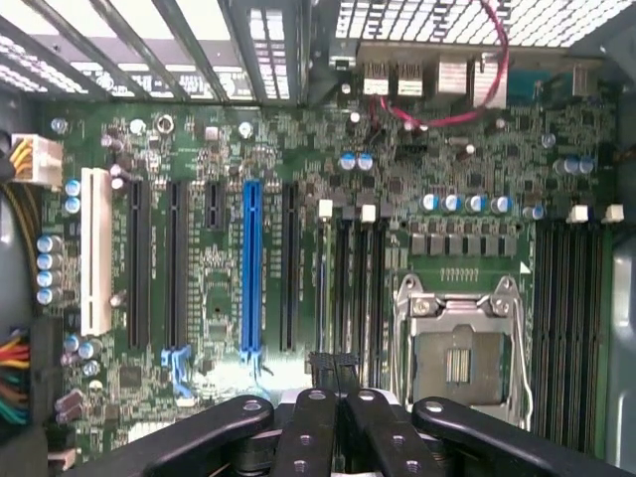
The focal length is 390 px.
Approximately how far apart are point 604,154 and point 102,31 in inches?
10.25

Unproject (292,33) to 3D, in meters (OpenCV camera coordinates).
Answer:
(-0.008, -0.073, 0.135)

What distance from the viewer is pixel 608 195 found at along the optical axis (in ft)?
0.741

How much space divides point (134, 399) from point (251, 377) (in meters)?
0.067

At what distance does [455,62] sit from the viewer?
190 mm

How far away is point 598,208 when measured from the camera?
0.209m

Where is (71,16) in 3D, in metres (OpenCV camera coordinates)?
(-0.082, -0.076, 0.130)

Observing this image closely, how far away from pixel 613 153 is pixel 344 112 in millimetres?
156

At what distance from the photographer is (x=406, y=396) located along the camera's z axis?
0.220 m

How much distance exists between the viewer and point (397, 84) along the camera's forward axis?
8.07 inches

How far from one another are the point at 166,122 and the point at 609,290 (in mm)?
271

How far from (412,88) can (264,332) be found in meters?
0.153

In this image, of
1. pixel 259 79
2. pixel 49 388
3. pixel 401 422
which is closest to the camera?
pixel 401 422

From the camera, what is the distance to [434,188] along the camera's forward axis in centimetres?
22.1

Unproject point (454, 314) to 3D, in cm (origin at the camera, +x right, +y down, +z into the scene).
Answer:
(7.6, 3.9, 21.5)

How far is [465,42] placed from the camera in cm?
18.1

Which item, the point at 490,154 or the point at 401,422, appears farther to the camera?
the point at 490,154

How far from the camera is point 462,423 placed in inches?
3.67

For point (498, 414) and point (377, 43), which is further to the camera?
point (498, 414)

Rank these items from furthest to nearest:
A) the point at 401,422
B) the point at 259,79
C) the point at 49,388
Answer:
the point at 49,388 > the point at 259,79 > the point at 401,422

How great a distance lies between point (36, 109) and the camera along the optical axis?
0.209 meters

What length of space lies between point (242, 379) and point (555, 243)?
7.61 inches

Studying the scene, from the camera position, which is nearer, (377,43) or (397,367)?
(377,43)
